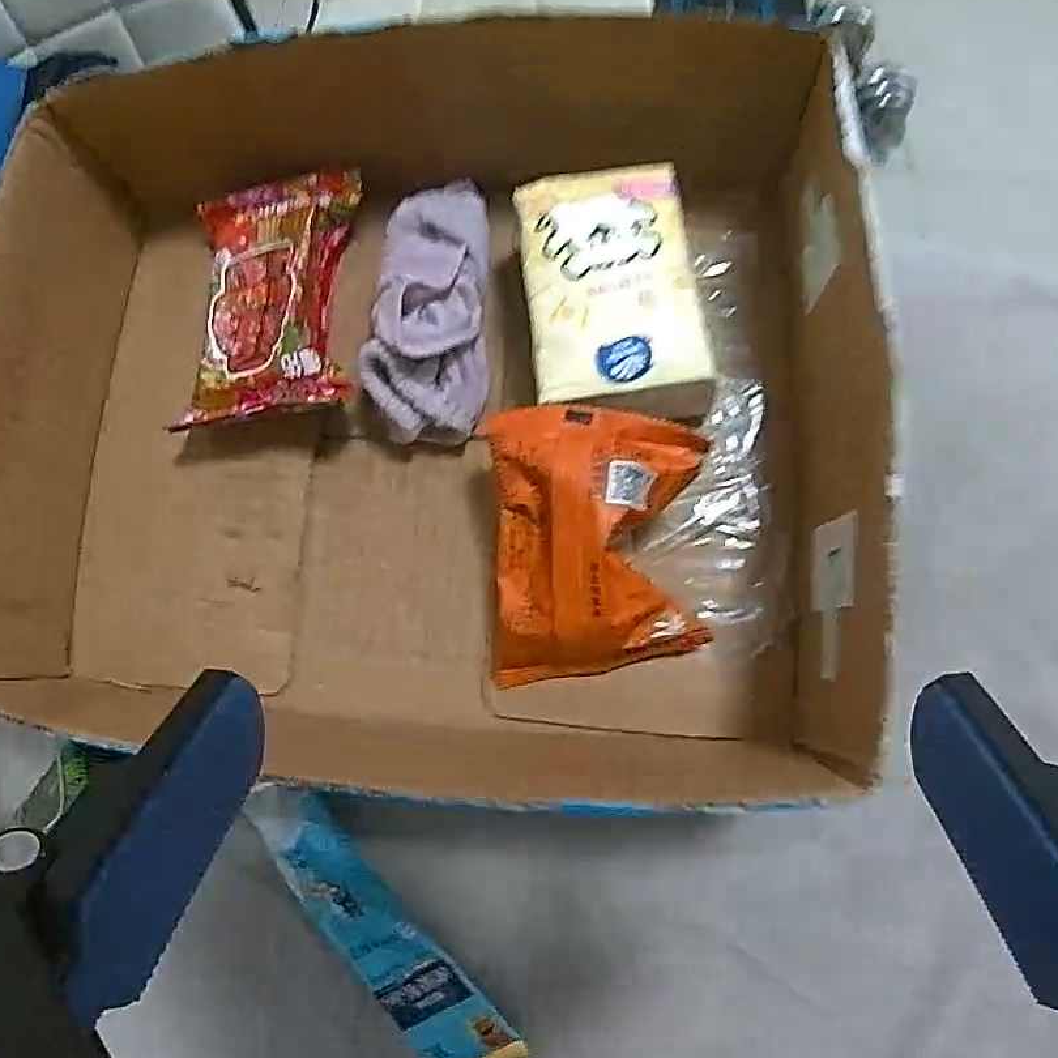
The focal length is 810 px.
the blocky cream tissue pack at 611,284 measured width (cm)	6.6
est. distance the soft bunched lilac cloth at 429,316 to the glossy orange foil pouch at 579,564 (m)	0.118
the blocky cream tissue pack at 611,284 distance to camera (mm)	306
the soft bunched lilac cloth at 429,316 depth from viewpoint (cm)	31.8
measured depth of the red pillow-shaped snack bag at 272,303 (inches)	13.1
